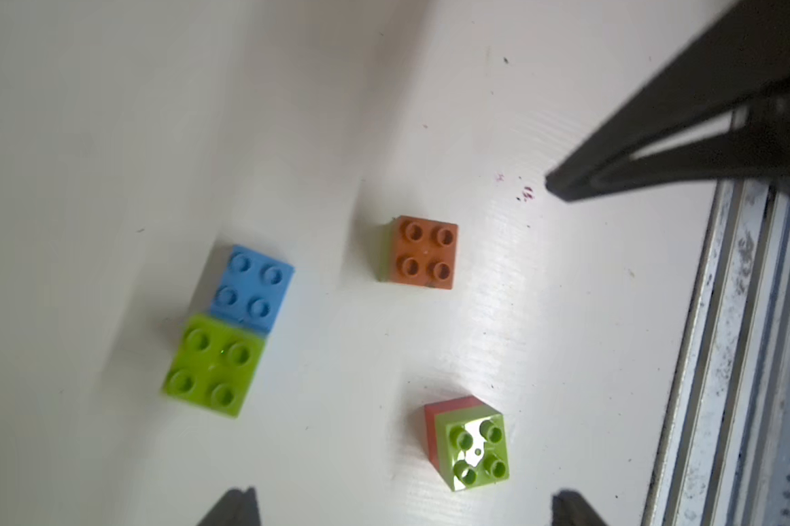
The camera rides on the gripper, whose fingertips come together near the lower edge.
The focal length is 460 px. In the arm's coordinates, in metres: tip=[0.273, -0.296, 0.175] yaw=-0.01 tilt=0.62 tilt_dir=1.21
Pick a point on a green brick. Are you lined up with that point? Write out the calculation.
Green brick: pixel (213, 366)
Spot straight below the gripper: (335, 387)
Offset right in the image ≈ -0.053 m
Offset up in the image ≈ 0.018 m
Image right, in the arm's axes = (cos(yaw), sin(yaw)) = (cos(-0.01), sin(-0.01)) = (1.000, -0.010)
Image up, in the arm's axes = (-sin(yaw), cos(yaw)) = (0.010, 1.000)
Move = offset right * image right + offset up * image up = -0.053 * (1.000, -0.010) + 0.018 * (0.010, 1.000) = (-0.053, 0.019) m
New position = tip + move = (0.273, -0.296) + (-0.053, 0.019) = (0.220, -0.277) m
Length of the move = sqrt((-0.053)^2 + 0.019^2) = 0.056 m
Lined up (within 0.02 m)? 0.056 >= 0.02, so no
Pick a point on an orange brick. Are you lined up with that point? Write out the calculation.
Orange brick: pixel (422, 242)
Spot straight below the gripper: (335, 387)
Offset right in the image ≈ 0.043 m
Offset up in the image ≈ 0.073 m
Image right, in the arm's axes = (cos(yaw), sin(yaw)) = (cos(-0.01), sin(-0.01)) = (1.000, -0.010)
Image up, in the arm's axes = (-sin(yaw), cos(yaw)) = (0.010, 1.000)
Move = offset right * image right + offset up * image up = 0.043 * (1.000, -0.010) + 0.073 * (0.010, 1.000) = (0.044, 0.073) m
New position = tip + move = (0.273, -0.296) + (0.044, 0.073) = (0.317, -0.223) m
Length of the move = sqrt(0.044^2 + 0.073^2) = 0.085 m
Lined up (within 0.02 m)? 0.085 >= 0.02, so no
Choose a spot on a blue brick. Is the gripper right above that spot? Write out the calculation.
Blue brick: pixel (254, 281)
Spot straight below the gripper: (335, 387)
Offset right in the image ≈ -0.042 m
Offset up in the image ≈ 0.053 m
Image right, in the arm's axes = (cos(yaw), sin(yaw)) = (cos(-0.01), sin(-0.01)) = (1.000, -0.010)
Image up, in the arm's axes = (-sin(yaw), cos(yaw)) = (0.010, 1.000)
Move = offset right * image right + offset up * image up = -0.042 * (1.000, -0.010) + 0.053 * (0.010, 1.000) = (-0.041, 0.053) m
New position = tip + move = (0.273, -0.296) + (-0.041, 0.053) = (0.232, -0.243) m
Length of the move = sqrt((-0.041)^2 + 0.053^2) = 0.067 m
Lined up (within 0.02 m)? 0.067 >= 0.02, so no
